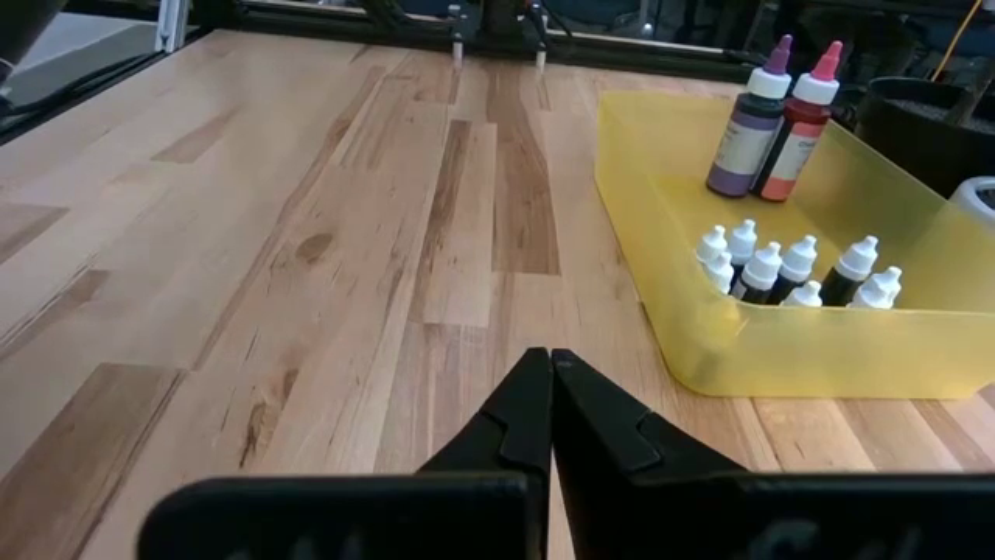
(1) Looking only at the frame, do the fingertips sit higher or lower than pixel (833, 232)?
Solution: lower
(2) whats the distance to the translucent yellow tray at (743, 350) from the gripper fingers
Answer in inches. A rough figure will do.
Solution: 6
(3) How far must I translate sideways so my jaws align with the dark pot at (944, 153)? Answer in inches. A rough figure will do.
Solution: right 11
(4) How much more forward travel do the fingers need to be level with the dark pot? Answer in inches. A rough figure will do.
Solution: 9
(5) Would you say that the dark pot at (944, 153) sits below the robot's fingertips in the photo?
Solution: no
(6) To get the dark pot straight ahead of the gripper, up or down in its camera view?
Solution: up
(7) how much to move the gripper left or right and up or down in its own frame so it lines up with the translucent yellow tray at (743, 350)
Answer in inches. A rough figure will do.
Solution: right 4 and down 2
